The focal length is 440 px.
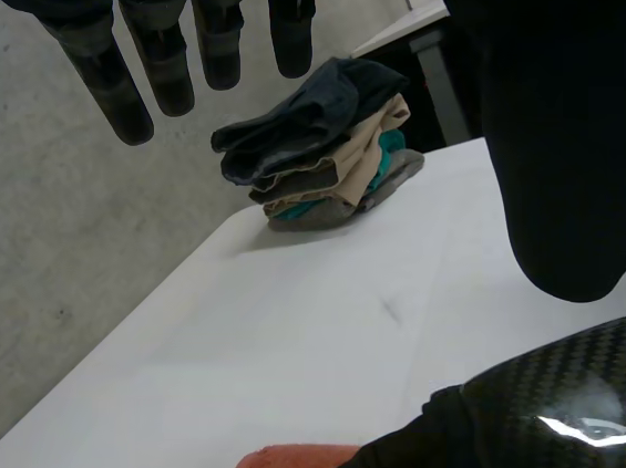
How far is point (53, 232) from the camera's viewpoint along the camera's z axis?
2.166 ft

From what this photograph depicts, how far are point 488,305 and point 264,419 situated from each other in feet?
0.695

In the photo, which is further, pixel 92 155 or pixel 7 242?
pixel 92 155

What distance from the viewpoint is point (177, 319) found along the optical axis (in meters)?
0.625

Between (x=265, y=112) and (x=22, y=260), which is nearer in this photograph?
(x=22, y=260)

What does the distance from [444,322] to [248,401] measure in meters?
0.189

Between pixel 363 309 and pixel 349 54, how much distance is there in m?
1.488

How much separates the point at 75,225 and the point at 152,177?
0.607 ft

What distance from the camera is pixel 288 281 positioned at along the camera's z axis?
1.849ft

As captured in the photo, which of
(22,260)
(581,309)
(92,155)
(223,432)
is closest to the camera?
(581,309)

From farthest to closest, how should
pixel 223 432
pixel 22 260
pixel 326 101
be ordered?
pixel 22 260 > pixel 326 101 > pixel 223 432

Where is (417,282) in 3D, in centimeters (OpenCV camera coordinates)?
(10.4, 4.9, 43.8)

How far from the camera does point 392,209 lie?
0.611 m

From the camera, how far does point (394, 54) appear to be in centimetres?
173.6

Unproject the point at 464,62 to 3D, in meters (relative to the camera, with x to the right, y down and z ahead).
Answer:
(0.570, -0.645, 1.647)

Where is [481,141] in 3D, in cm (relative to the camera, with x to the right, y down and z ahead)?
(26.4, -14.6, 68.8)

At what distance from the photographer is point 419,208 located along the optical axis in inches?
22.75

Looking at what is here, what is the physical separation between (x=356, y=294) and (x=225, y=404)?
17.2 cm

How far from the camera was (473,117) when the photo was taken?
1.671 m

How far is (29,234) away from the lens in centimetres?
63.2

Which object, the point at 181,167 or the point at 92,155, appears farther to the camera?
the point at 181,167

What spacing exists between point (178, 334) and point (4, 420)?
0.843 ft

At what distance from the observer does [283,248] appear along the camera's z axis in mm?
668
